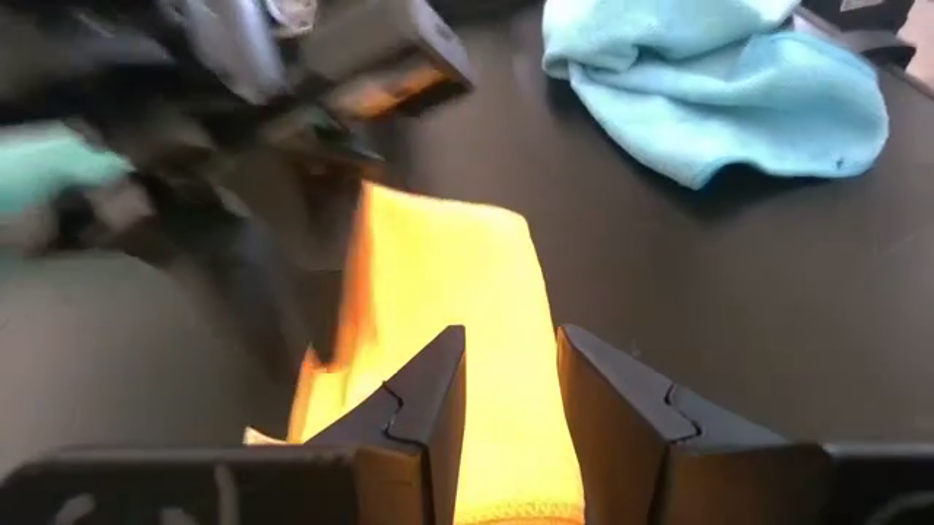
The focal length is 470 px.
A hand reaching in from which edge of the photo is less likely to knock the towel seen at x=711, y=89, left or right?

left

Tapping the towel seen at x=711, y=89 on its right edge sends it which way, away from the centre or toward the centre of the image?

toward the centre

